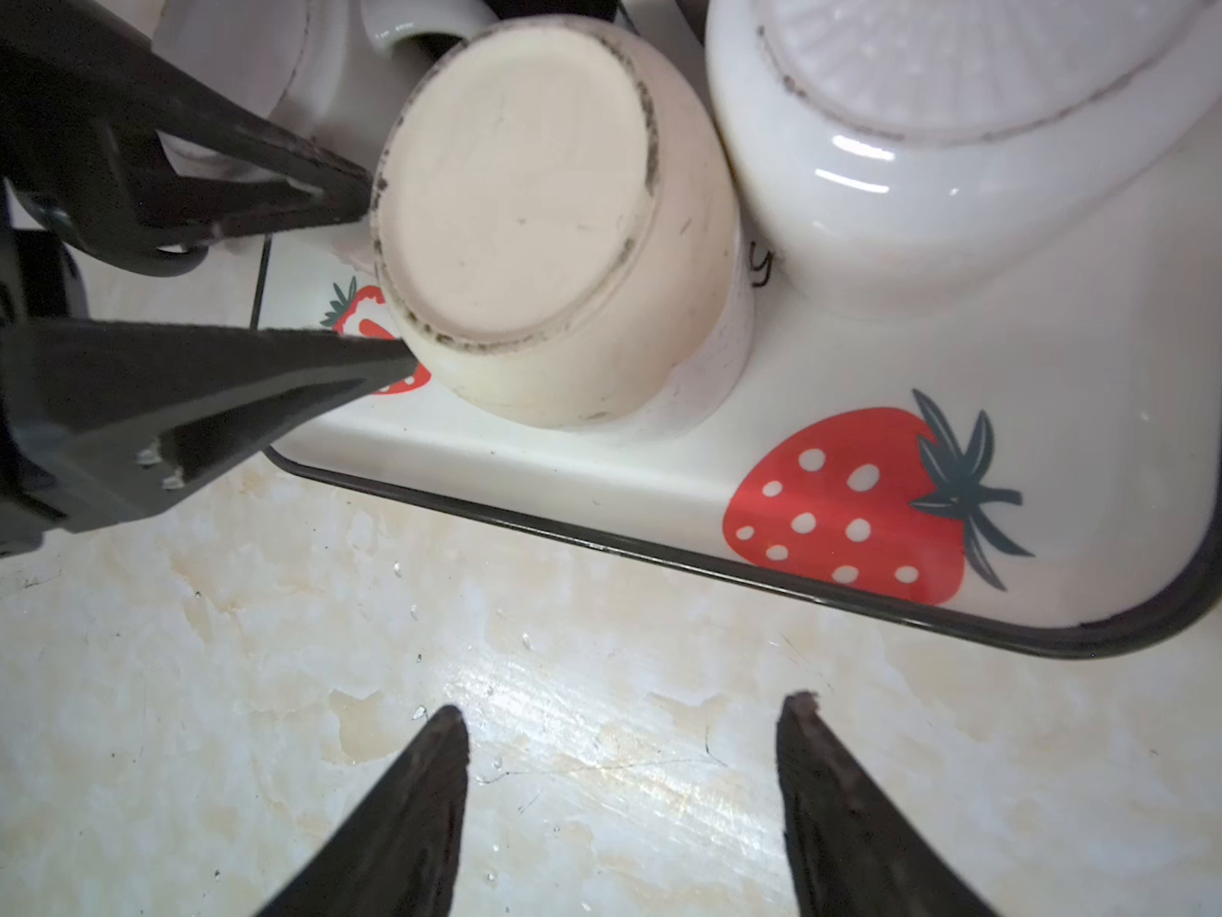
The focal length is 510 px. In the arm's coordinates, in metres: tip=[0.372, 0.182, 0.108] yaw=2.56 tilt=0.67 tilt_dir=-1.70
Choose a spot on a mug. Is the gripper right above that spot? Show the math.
Mug: at (555, 218)
Spot straight below the gripper: (699, 619)
Error right in the picture ≈ -0.010 m
Error up in the picture ≈ 0.092 m
Picture right, in the arm's axes = (cos(yaw), sin(yaw)) = (cos(2.56), sin(2.56)) = (-0.836, 0.549)
Picture up, in the arm's axes = (-sin(yaw), cos(yaw)) = (-0.549, -0.836)
Move = error right * picture right + error up * picture up = -0.010 * (-0.836, 0.549) + 0.092 * (-0.549, -0.836) = (-0.042, -0.082) m
Goal = tip + move = (0.372, 0.182) + (-0.042, -0.082) = (0.330, 0.100) m
Distance to move = sqrt((-0.042)^2 + (-0.082)^2) = 0.092 m
Lined up (within 0.02 m)? 0.092 >= 0.02, so no
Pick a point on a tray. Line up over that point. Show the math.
Tray: at (1094, 380)
Spot straight below the gripper: (699, 619)
Error right in the picture ≈ 0.119 m
Error up in the picture ≈ 0.071 m
Picture right, in the arm's axes = (cos(yaw), sin(yaw)) = (cos(2.56), sin(2.56)) = (-0.836, 0.549)
Picture up, in the arm's axes = (-sin(yaw), cos(yaw)) = (-0.549, -0.836)
Move = error right * picture right + error up * picture up = 0.119 * (-0.836, 0.549) + 0.071 * (-0.549, -0.836) = (-0.138, 0.006) m
Goal = tip + move = (0.372, 0.182) + (-0.138, 0.006) = (0.234, 0.188) m
Distance to move = sqrt((-0.138)^2 + 0.006^2) = 0.138 m
Lined up before moving (within 0.02 m)? 0.138 >= 0.02, so no
